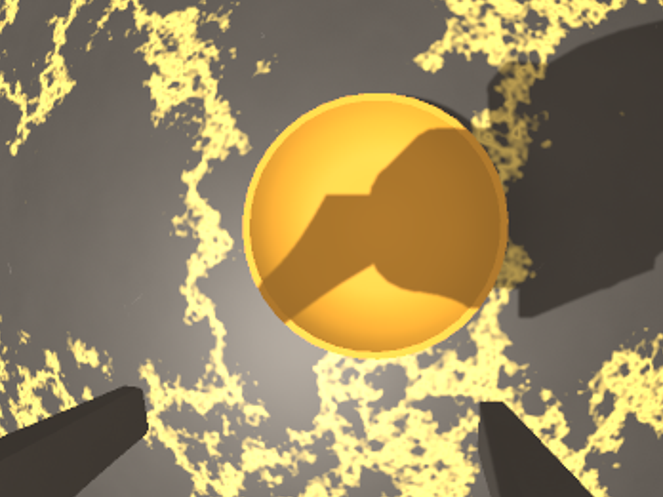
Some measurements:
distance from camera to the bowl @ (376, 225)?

Around 19.0 cm.

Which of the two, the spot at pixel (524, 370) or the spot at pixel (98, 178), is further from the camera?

The spot at pixel (98, 178).

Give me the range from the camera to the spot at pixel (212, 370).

Around 21.2 cm.

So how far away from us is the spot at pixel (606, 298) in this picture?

Around 17.4 cm.

